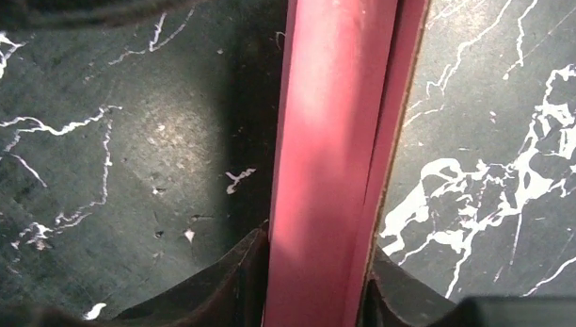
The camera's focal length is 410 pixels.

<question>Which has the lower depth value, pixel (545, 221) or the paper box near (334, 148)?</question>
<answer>paper box near (334, 148)</answer>
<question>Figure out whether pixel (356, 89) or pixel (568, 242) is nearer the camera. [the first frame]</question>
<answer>pixel (356, 89)</answer>
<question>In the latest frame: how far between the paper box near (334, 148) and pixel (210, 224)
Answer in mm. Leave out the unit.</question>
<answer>104</answer>
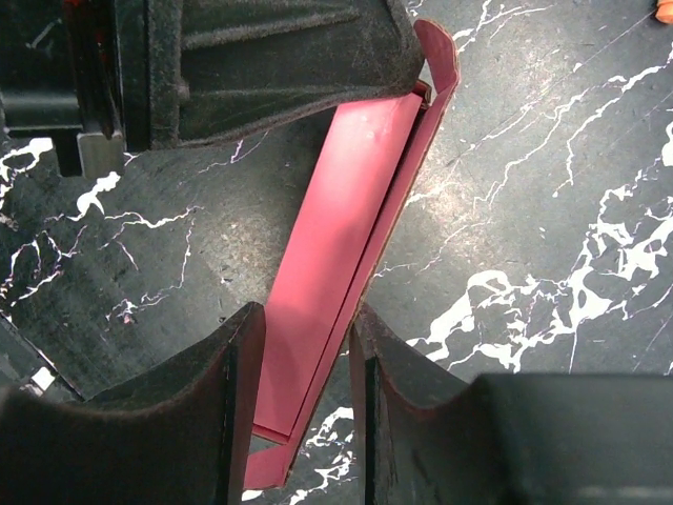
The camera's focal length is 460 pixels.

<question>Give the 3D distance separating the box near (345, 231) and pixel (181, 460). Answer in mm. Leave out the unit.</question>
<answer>84</answer>
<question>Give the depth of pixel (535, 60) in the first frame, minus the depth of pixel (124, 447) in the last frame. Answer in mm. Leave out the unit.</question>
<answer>136</answer>
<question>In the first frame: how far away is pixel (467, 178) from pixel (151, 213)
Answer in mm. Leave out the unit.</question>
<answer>151</answer>
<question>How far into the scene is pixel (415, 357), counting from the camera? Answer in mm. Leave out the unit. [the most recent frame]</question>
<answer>94</answer>
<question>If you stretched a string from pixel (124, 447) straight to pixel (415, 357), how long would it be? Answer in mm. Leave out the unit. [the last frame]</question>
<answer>60</answer>
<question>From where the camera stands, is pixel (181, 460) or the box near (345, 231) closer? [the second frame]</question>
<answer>pixel (181, 460)</answer>
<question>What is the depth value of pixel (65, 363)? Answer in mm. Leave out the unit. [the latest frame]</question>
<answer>234</answer>
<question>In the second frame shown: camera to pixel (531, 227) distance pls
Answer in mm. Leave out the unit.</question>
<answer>226</answer>
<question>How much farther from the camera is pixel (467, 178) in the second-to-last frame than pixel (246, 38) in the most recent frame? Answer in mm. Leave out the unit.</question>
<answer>108</answer>
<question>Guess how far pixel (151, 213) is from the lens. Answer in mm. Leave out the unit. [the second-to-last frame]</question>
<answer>186</answer>
